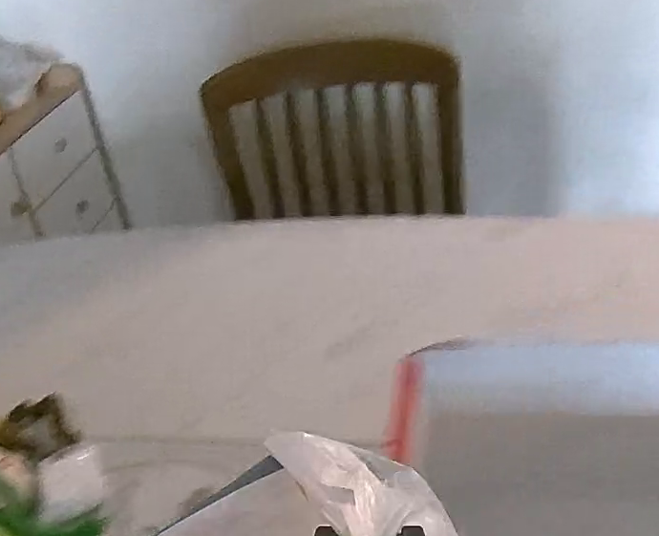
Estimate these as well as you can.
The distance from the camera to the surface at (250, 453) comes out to 463 mm.
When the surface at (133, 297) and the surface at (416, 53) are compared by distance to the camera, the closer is the surface at (133, 297).
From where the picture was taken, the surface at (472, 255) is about 617 mm away.
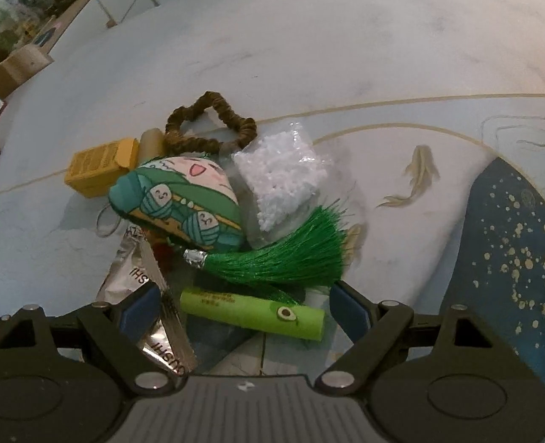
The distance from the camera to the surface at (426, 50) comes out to 216 mm.
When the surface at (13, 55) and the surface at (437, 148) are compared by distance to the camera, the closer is the surface at (437, 148).
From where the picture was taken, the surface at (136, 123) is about 276 mm away.
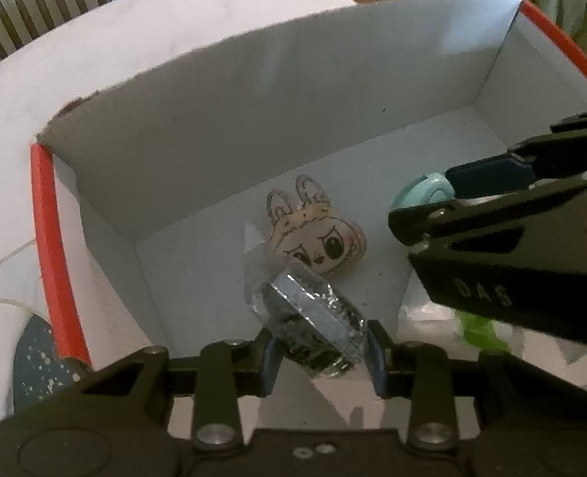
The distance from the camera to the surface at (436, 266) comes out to 83 mm.
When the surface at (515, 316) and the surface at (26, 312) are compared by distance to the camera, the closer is the surface at (515, 316).
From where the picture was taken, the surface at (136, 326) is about 151 mm away.
